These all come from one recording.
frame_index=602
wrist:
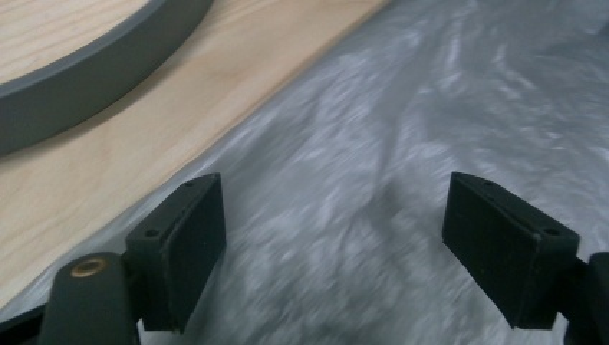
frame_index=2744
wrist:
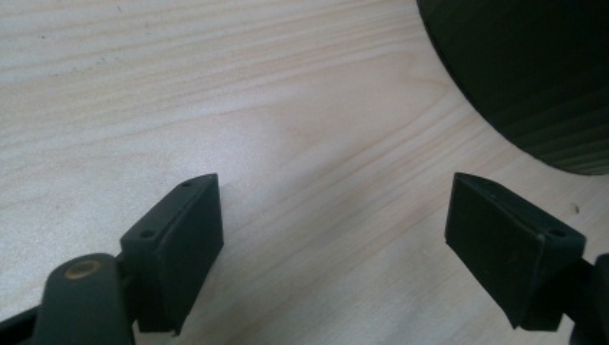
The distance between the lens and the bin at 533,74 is 12.8 cm.
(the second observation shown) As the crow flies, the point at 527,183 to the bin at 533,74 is 5.8 cm.
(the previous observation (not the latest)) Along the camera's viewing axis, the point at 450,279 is 11.3 cm out.
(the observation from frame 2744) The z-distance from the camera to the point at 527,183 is 15.7 cm.
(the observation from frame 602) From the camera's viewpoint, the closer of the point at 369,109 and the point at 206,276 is the point at 206,276.
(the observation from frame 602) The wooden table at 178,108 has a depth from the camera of 12.2 cm.
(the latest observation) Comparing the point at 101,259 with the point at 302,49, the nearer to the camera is the point at 101,259.
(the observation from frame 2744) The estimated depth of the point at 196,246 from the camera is 7.5 cm.
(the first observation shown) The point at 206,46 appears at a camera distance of 13.5 cm.
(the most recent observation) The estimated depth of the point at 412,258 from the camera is 12.5 cm.
